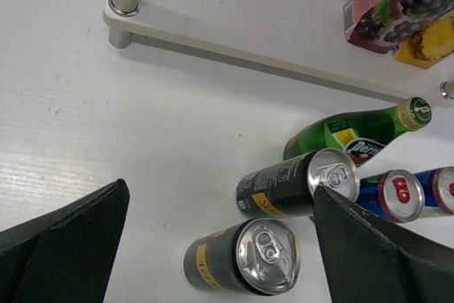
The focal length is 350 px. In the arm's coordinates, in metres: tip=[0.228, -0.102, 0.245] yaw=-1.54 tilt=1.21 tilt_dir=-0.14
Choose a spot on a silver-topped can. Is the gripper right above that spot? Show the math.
Silver-topped can: at (448, 188)
Going straight down, the gripper lands at: (139, 227)
Gap right in the image ≈ 0.292 m
Gap up in the image ≈ 0.041 m
Image right, in the arm's axes = (cos(yaw), sin(yaw)) = (cos(-1.54), sin(-1.54)) = (0.031, -1.000)
Image up, in the arm's axes = (-sin(yaw), cos(yaw)) = (1.000, 0.031)
Move = gap right * image right + gap up * image up = 0.292 * (0.031, -1.000) + 0.041 * (1.000, 0.031) = (0.050, -0.291) m
Goal = tip + move = (0.228, -0.102) + (0.050, -0.291) = (0.278, -0.393) m
Length of the move = sqrt(0.050^2 + (-0.291)^2) = 0.295 m
Lined up (within 0.02 m)? 0.295 >= 0.02, so no
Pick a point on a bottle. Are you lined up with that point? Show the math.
Bottle: at (360, 134)
Going straight down, the gripper lands at: (139, 227)
Gap right in the image ≈ 0.186 m
Gap up in the image ≈ 0.087 m
Image right, in the arm's axes = (cos(yaw), sin(yaw)) = (cos(-1.54), sin(-1.54)) = (0.031, -1.000)
Image up, in the arm's axes = (-sin(yaw), cos(yaw)) = (1.000, 0.031)
Move = gap right * image right + gap up * image up = 0.186 * (0.031, -1.000) + 0.087 * (1.000, 0.031) = (0.093, -0.183) m
Goal = tip + move = (0.228, -0.102) + (0.093, -0.183) = (0.321, -0.285) m
Length of the move = sqrt(0.093^2 + (-0.183)^2) = 0.205 m
Lined up (within 0.02 m)? 0.205 >= 0.02, so no
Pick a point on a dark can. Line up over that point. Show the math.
Dark can: at (278, 191)
Going straight down, the gripper lands at: (139, 227)
Gap right in the image ≈ 0.109 m
Gap up in the image ≈ 0.030 m
Image right, in the arm's axes = (cos(yaw), sin(yaw)) = (cos(-1.54), sin(-1.54)) = (0.031, -1.000)
Image up, in the arm's axes = (-sin(yaw), cos(yaw)) = (1.000, 0.031)
Move = gap right * image right + gap up * image up = 0.109 * (0.031, -1.000) + 0.030 * (1.000, 0.031) = (0.033, -0.108) m
Goal = tip + move = (0.228, -0.102) + (0.033, -0.108) = (0.261, -0.210) m
Length of the move = sqrt(0.033^2 + (-0.108)^2) = 0.113 m
Lined up before the move (within 0.02 m)? 0.113 >= 0.02, so no
